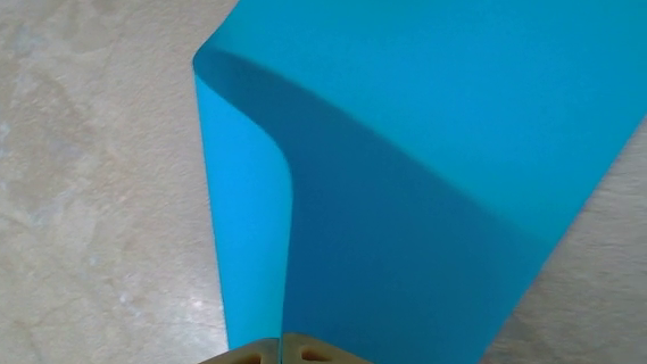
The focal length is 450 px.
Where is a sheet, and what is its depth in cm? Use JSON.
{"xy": [430, 131], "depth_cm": 8.5}
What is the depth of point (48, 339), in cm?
14.2
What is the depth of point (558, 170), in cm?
7.8
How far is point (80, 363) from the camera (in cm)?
13.6
